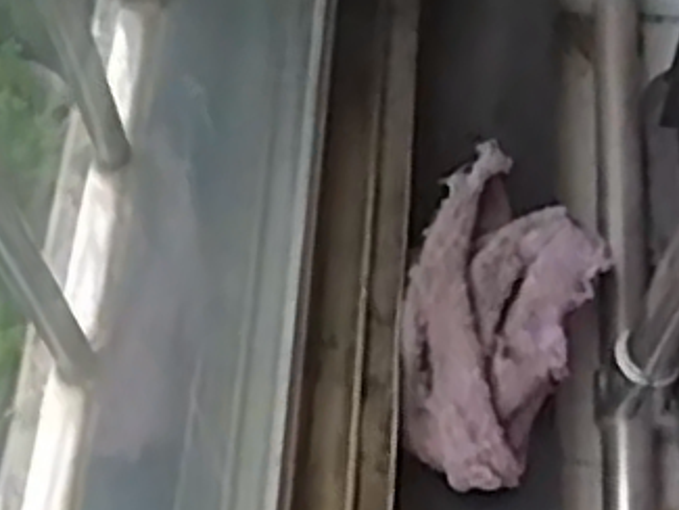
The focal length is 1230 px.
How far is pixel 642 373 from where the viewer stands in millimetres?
569

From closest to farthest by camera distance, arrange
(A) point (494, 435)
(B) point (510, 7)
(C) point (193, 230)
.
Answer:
(A) point (494, 435) < (C) point (193, 230) < (B) point (510, 7)

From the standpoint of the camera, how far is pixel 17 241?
49.7cm

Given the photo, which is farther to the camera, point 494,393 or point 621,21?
point 621,21

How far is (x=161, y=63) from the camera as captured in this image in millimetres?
690

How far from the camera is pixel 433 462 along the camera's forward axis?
57.5cm

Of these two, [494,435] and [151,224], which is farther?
[151,224]

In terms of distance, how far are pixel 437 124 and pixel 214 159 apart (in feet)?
0.400

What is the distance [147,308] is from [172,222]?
0.049m

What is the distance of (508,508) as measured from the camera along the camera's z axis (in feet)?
1.957

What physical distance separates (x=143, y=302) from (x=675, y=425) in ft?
0.883

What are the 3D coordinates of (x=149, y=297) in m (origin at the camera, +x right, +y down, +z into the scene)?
(-0.097, 0.022, 0.627)

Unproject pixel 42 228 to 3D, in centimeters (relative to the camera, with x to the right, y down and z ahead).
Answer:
(-16.8, -1.5, 68.9)

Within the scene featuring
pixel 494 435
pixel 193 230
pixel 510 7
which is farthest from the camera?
pixel 510 7

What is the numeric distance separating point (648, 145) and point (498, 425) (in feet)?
0.694

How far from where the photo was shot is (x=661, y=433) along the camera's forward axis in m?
0.619

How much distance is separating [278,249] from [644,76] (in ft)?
0.825

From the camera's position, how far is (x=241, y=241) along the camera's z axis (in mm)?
628

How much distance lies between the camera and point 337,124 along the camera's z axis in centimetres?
65.4

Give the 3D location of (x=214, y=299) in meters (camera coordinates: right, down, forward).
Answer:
(-0.063, 0.022, 0.617)

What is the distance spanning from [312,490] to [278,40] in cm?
24.8

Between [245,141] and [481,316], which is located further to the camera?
[245,141]

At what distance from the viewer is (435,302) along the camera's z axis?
574mm
